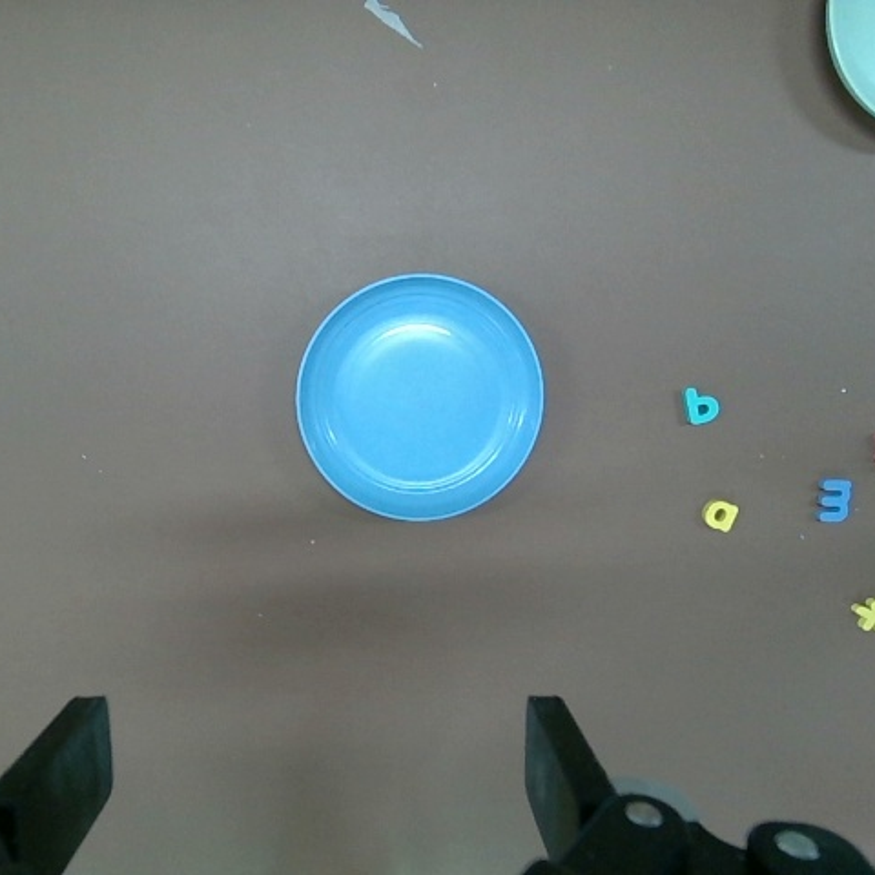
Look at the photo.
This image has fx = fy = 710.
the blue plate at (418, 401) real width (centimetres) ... 19.7
